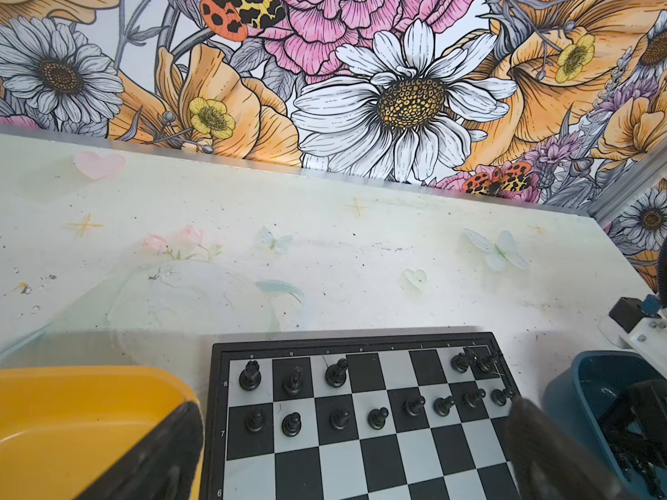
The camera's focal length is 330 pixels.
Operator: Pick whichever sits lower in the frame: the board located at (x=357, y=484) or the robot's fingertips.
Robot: The board located at (x=357, y=484).
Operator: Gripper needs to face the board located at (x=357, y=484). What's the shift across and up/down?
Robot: Right by 0.2 cm, down by 19.8 cm.
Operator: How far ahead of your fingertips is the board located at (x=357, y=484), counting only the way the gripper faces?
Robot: 9.0 cm.
